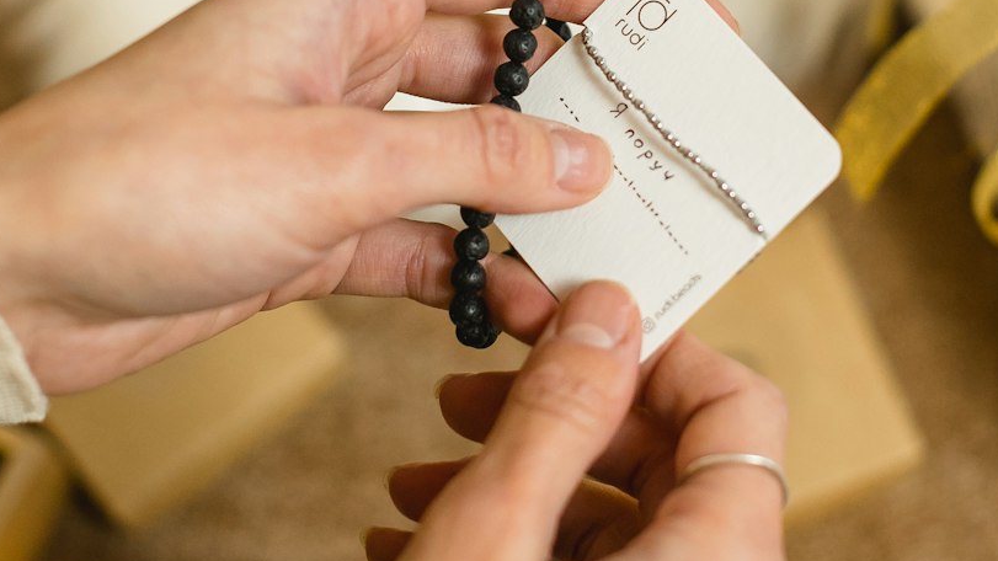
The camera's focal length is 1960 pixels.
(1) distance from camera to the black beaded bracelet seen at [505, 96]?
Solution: 0.363 m
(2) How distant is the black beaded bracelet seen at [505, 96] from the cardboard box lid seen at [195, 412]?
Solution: 0.172 m
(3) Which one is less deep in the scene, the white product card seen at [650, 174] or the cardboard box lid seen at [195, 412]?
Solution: the white product card
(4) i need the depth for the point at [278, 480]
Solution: 0.504 m
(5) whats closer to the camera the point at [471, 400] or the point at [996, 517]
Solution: the point at [471, 400]
